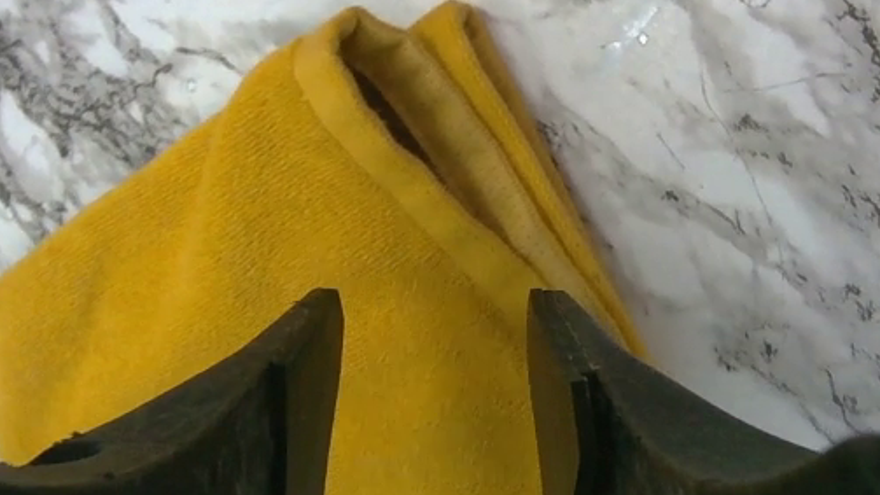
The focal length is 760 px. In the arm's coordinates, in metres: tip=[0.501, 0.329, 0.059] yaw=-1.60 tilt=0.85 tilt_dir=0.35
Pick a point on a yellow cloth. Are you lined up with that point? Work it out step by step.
Yellow cloth: at (287, 203)
Where the gripper would land if it went straight down: (472, 283)
Error right in the image ≈ -0.044 m
Error up in the image ≈ 0.017 m
Image right, in the arm's axes = (cos(yaw), sin(yaw)) = (cos(-1.60), sin(-1.60)) = (-0.029, -1.000)
Image up, in the arm's axes = (-sin(yaw), cos(yaw)) = (1.000, -0.029)
Move = error right · image right + error up · image up = -0.044 · (-0.029, -1.000) + 0.017 · (1.000, -0.029) = (0.018, 0.044) m
New position = tip + move = (0.501, 0.329) + (0.018, 0.044) = (0.519, 0.373) m
Length of the move = √(0.018² + 0.044²) = 0.048 m
Lined up (within 0.02 m)? 0.048 ≥ 0.02, so no
